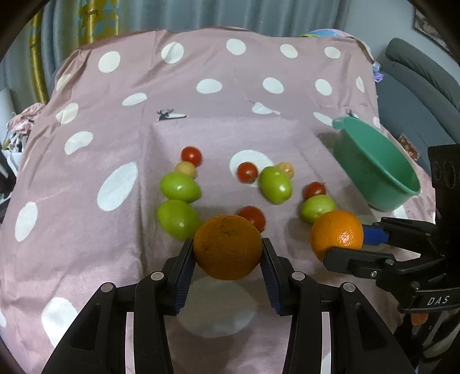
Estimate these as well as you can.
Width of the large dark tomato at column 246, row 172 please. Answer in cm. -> approximately 3 cm
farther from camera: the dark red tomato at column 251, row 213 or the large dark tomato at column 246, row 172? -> the large dark tomato
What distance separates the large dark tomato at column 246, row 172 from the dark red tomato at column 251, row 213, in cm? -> approximately 6 cm
